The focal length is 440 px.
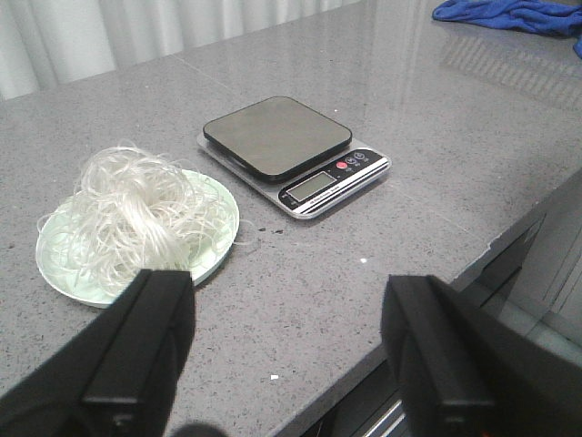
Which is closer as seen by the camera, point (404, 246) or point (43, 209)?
point (404, 246)

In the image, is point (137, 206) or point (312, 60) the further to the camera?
point (312, 60)

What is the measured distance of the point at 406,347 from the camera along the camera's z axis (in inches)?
3.66

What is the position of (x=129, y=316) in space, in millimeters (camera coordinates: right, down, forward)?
(-33, 24, 90)

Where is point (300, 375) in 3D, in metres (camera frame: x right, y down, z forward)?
(0.006, 0.129, 0.327)

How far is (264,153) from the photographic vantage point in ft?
1.60

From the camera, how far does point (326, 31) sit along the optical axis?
0.89m

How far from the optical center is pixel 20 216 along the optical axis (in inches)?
18.42

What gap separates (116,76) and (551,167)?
65.1 centimetres

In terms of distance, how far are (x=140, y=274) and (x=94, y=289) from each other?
0.29 metres

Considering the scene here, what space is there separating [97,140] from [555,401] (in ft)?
1.98

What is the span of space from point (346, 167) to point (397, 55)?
0.39 m

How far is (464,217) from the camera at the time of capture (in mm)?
458

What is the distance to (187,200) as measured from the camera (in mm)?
410

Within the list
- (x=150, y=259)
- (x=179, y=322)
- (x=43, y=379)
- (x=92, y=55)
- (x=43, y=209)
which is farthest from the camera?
(x=92, y=55)

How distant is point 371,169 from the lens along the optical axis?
488 millimetres

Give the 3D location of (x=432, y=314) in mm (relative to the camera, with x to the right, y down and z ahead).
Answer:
(30, 25, 96)

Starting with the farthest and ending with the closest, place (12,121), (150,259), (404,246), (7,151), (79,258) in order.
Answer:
(12,121) > (7,151) > (404,246) > (79,258) > (150,259)

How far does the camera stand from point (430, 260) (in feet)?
1.35

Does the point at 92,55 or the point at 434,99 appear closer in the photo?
the point at 434,99

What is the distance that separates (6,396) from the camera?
0.07m

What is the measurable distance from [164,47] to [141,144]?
31.1cm

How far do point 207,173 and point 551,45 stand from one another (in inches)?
27.38
